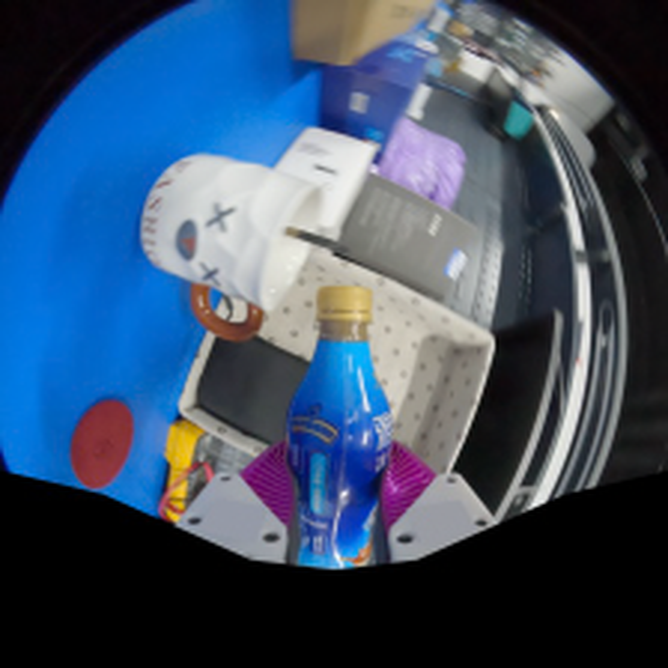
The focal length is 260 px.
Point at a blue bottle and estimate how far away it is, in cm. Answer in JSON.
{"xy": [338, 421], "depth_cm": 9.6}
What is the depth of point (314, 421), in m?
0.10
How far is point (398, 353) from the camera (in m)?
0.38
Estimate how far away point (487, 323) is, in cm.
62.0
